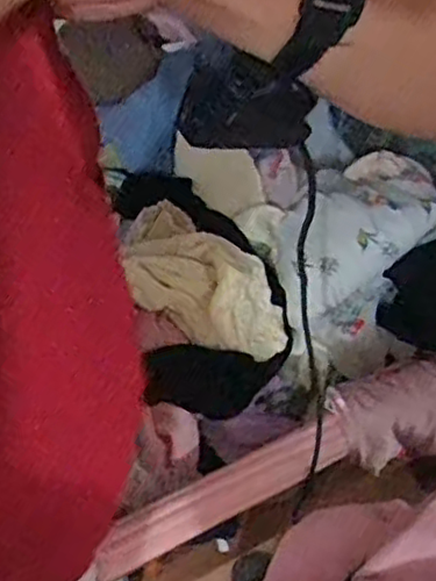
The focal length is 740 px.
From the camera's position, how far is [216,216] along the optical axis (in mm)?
894

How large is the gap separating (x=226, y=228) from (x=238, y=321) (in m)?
0.120

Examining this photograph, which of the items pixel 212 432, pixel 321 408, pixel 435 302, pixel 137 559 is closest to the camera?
pixel 137 559

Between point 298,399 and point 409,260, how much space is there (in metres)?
0.210

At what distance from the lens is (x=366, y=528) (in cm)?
56.7

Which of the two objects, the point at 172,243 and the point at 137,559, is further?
the point at 172,243

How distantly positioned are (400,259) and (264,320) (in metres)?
0.181

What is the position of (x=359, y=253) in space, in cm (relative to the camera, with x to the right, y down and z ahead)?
(16.4, -4.2, 86.4)

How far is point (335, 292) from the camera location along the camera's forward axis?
88.0 cm

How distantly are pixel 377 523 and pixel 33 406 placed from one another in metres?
0.322

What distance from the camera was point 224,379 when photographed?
2.755 ft

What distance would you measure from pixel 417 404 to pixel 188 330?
0.254m

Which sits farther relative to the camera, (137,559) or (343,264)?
(343,264)

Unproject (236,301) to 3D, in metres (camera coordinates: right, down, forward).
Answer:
(0.021, 0.012, 0.826)

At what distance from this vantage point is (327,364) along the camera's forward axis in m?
0.929

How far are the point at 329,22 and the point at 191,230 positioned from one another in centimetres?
52.0

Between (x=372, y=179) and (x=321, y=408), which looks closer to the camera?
(x=321, y=408)

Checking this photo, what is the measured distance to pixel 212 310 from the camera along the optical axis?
0.821 meters

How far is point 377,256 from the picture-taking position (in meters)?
0.873

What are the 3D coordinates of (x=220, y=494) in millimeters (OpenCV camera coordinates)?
(2, 193, 705)

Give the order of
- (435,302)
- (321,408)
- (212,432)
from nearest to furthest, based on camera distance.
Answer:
(321,408)
(212,432)
(435,302)

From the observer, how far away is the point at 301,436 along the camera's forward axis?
741mm

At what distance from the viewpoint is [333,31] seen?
0.330 meters
